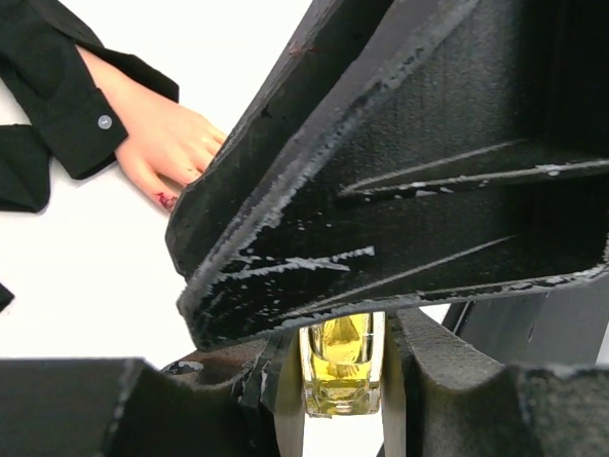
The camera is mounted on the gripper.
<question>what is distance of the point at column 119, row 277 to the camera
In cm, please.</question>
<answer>~38.8cm</answer>
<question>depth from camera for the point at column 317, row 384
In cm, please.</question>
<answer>~11.4cm</answer>
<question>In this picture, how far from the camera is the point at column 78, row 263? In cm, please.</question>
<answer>~38.9cm</answer>
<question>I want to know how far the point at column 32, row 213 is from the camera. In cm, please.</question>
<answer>~40.1cm</answer>
